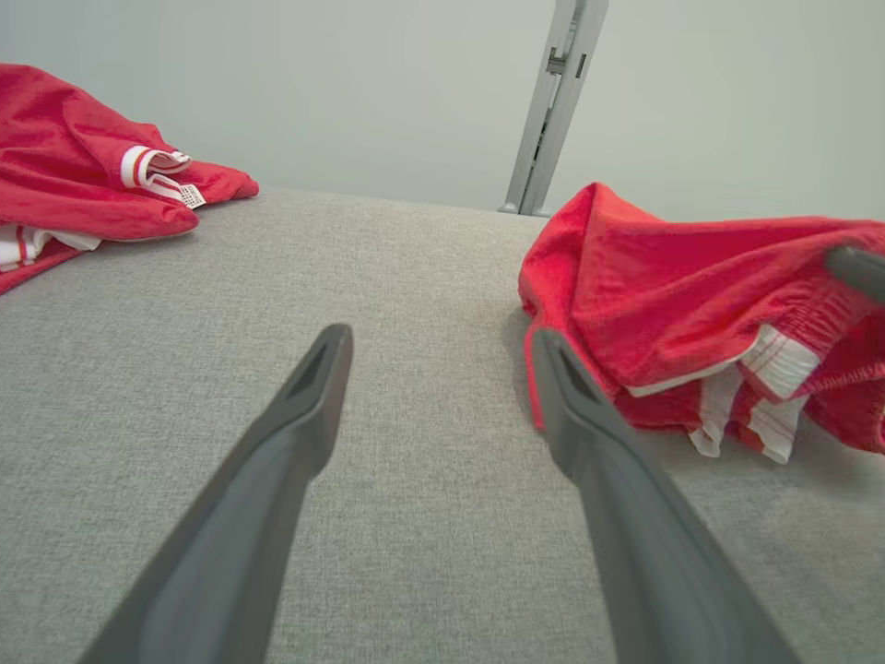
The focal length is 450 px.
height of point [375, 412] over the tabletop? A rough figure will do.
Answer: Around 0 cm.
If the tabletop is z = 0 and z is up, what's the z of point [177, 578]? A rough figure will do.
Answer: Around 13 cm.
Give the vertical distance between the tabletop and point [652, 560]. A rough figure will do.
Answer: Around 14 cm.
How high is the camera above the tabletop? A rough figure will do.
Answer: Around 19 cm.
